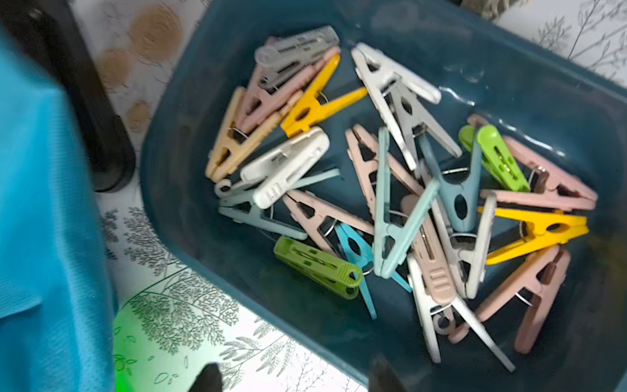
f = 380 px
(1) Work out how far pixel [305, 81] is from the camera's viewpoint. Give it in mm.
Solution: 237
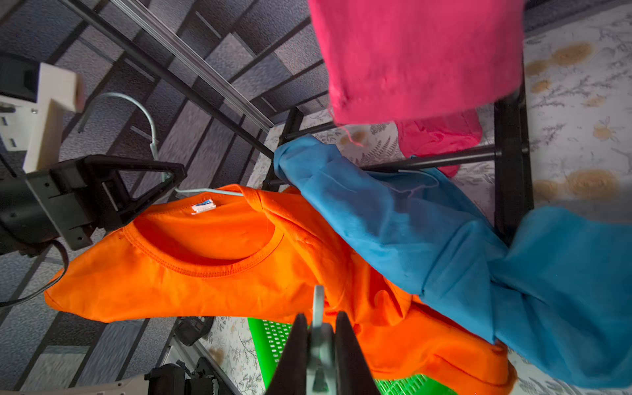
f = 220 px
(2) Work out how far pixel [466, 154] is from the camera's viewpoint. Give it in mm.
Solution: 337
